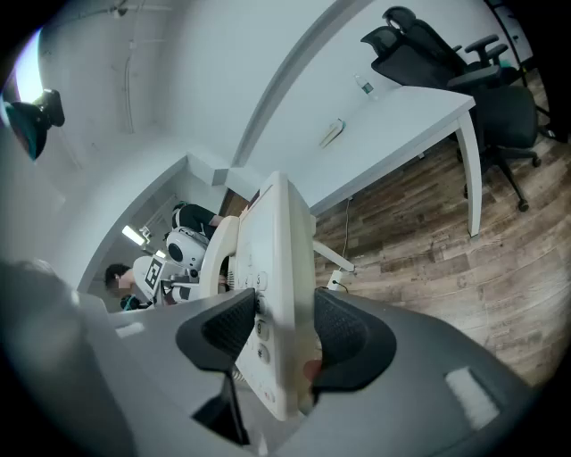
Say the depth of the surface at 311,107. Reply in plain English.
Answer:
In this image, the depth of the surface at 311,107 is roughly 1.05 m.
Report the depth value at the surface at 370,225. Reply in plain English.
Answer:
The camera's distance to the surface at 370,225 comes out to 1.12 m.
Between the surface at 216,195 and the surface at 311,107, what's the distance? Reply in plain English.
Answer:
The actual distance between the surface at 216,195 and the surface at 311,107 is close to 2.30 m.
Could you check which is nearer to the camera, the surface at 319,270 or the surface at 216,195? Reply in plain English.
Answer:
The surface at 319,270 and the surface at 216,195 differ in depth, and the closer of them is the surface at 319,270.
